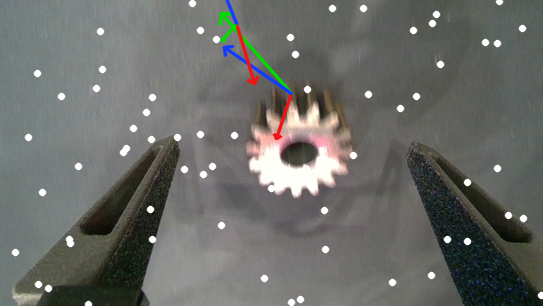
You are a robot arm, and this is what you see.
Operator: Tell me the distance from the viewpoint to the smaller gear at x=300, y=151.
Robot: Around 128 mm.
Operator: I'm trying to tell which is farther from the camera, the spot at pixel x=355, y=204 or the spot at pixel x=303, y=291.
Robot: The spot at pixel x=303, y=291.
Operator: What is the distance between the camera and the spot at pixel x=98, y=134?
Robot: Roughly 144 mm.
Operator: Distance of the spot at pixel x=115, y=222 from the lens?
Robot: About 86 mm.
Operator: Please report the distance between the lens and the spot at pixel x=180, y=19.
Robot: That's 115 mm.
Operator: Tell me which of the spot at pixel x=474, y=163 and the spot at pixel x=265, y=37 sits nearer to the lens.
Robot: The spot at pixel x=265, y=37 is closer to the camera.
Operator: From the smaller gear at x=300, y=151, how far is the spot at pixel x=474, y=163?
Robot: They're about 95 mm apart.
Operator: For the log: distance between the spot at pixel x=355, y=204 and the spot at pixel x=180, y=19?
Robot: Best guess: 126 mm.
